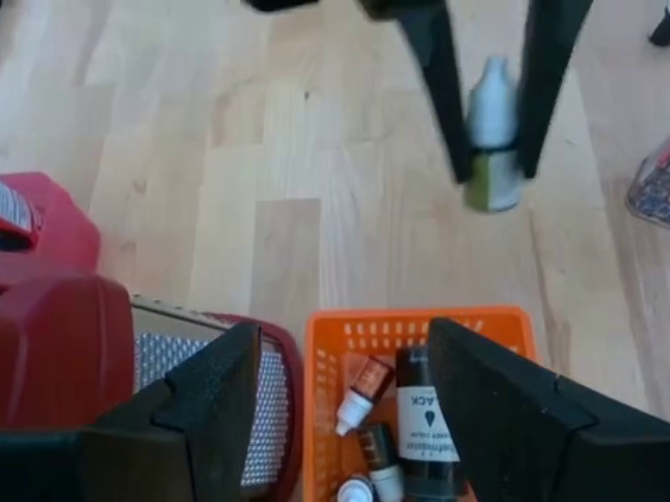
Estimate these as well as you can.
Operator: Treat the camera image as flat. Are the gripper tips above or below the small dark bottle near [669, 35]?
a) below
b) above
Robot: a
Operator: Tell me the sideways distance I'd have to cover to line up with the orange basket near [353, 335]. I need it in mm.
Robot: 20 millimeters to the right
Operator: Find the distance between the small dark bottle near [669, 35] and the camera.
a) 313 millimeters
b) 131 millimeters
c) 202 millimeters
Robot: a
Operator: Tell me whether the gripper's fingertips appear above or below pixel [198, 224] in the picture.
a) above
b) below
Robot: b
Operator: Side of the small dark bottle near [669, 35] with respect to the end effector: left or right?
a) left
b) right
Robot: b
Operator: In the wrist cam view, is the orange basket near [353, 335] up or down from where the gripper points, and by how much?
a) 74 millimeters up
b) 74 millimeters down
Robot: b
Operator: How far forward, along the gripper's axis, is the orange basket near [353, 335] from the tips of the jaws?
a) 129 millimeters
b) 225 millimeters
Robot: a
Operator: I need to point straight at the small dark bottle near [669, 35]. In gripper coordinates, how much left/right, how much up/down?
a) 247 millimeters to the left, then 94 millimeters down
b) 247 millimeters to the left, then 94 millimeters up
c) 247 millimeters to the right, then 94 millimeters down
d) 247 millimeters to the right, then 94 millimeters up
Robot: d
